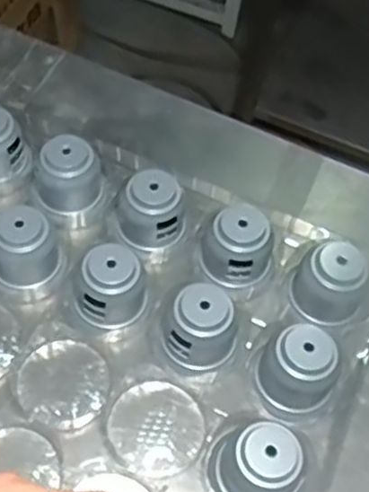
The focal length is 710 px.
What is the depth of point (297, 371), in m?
0.671
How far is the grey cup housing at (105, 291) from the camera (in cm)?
75.1
